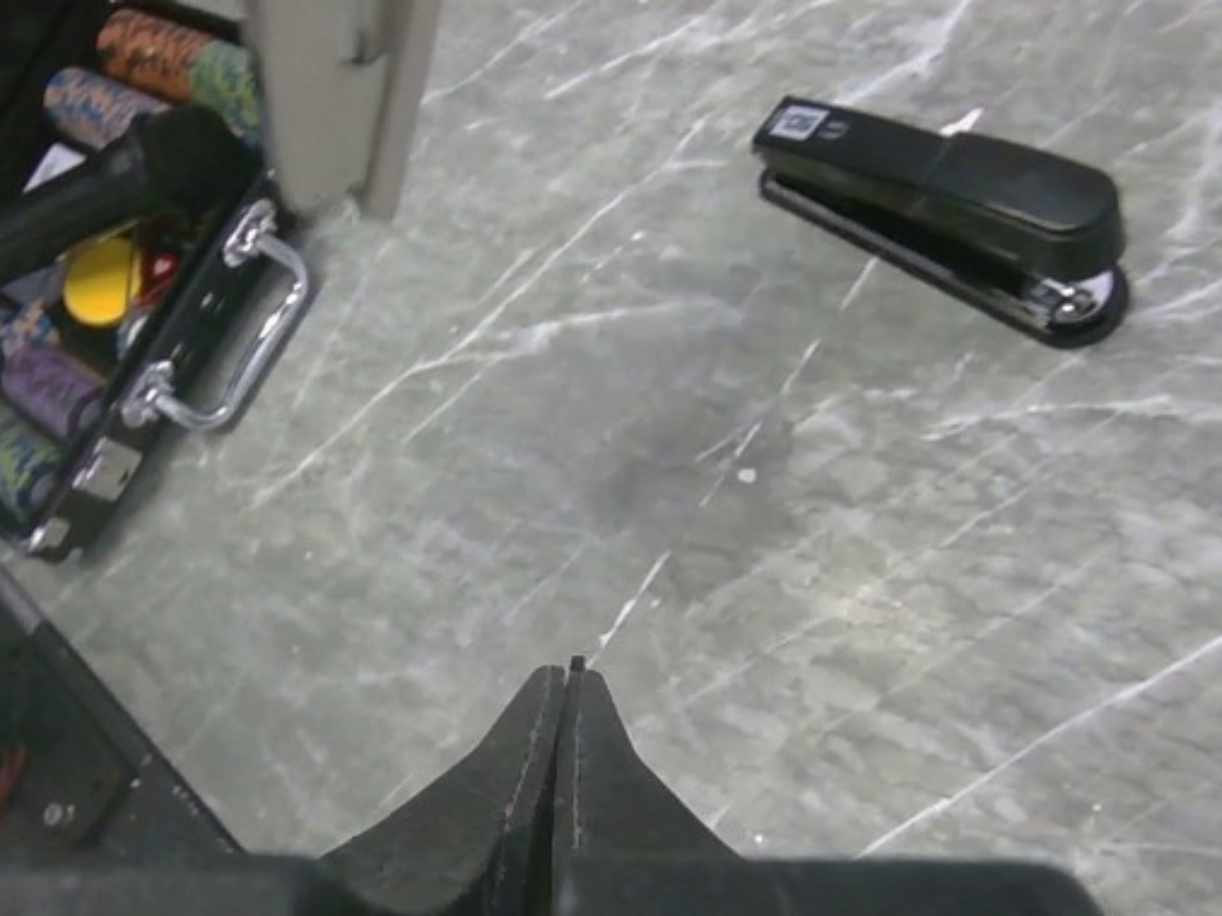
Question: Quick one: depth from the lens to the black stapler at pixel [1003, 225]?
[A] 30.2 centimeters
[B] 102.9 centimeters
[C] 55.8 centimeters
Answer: A

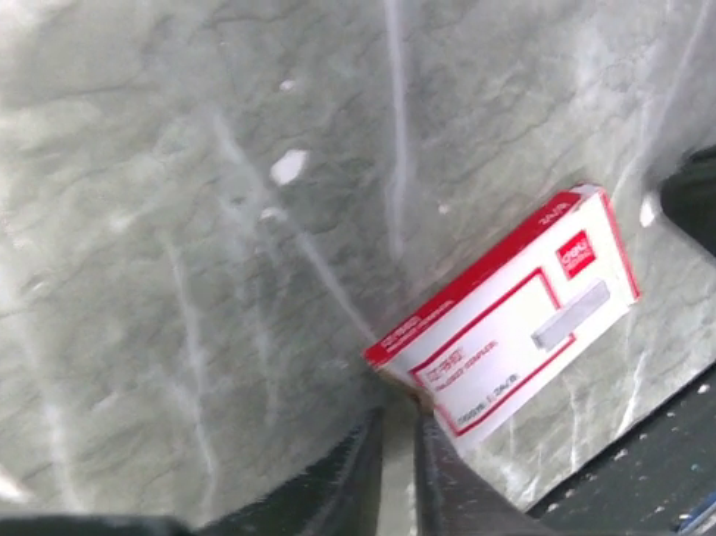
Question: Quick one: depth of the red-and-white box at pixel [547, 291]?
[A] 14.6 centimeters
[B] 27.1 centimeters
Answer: A

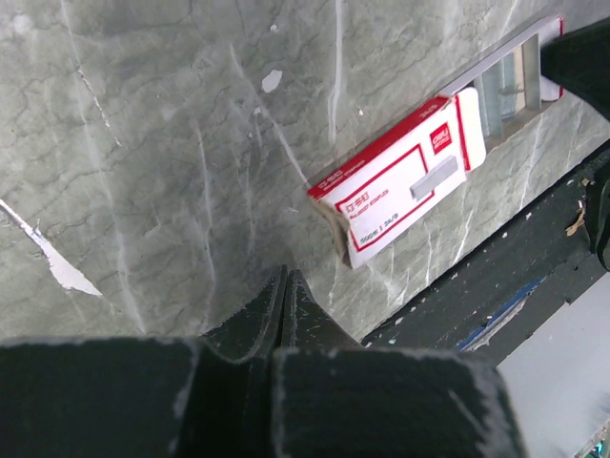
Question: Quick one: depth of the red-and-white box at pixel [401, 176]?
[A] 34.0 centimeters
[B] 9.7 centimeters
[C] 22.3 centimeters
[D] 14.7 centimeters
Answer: D

